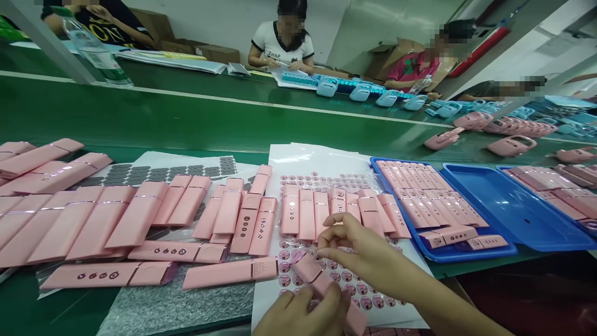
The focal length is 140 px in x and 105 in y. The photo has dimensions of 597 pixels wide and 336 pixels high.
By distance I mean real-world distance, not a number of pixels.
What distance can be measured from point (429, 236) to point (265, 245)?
1.069 feet

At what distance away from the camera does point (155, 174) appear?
305 millimetres

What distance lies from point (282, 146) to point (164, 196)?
0.308m

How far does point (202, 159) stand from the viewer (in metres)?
0.352

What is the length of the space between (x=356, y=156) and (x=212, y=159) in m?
0.413

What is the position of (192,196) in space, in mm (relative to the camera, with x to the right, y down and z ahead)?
(-185, 64, 265)

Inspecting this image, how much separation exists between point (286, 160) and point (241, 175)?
5.01 inches

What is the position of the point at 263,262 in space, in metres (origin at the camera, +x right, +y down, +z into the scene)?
(-0.042, 0.173, 0.206)

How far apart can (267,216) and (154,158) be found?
314mm

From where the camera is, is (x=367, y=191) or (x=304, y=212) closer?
(x=304, y=212)

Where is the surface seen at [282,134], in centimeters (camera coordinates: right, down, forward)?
(-10.5, -46.4, 142.0)

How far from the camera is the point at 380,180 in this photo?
0.387 meters

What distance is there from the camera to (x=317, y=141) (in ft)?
5.941

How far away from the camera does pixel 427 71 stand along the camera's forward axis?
4.078ft

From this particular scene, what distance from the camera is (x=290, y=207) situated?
0.265 meters

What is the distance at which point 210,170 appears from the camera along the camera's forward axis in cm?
33.5

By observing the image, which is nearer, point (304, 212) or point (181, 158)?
point (304, 212)

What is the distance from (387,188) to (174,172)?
50.6 centimetres

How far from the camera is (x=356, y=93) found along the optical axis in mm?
886

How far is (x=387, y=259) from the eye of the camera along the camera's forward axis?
5.66 inches
